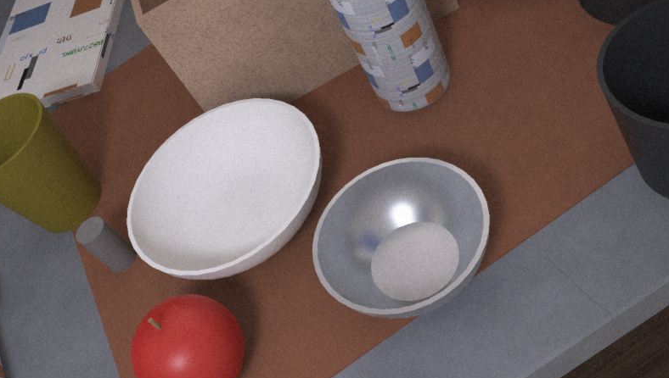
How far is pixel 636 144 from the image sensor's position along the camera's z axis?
0.371m

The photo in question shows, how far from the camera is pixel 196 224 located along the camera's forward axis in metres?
0.519

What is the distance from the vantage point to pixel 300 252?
475 millimetres

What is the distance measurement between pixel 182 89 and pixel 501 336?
1.159 feet

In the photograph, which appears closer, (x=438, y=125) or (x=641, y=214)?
(x=641, y=214)

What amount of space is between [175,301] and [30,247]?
22.1cm

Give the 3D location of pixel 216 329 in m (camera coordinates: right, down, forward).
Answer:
(-0.064, 0.077, 0.406)

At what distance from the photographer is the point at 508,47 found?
1.679 feet

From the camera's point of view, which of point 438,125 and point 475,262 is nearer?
point 475,262

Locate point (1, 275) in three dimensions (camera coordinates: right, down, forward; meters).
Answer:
(-0.258, 0.067, 0.575)

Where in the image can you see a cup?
(36,170)

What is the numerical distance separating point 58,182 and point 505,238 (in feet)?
1.047

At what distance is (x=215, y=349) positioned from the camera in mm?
401

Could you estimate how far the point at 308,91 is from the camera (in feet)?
1.842

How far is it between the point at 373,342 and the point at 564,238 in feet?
0.394

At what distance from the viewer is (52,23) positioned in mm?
752

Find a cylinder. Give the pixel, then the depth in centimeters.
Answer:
[106,244], 50.4 centimeters

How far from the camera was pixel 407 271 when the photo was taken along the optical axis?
0.432 m

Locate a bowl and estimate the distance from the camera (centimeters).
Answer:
(226, 190), 52.8 centimeters
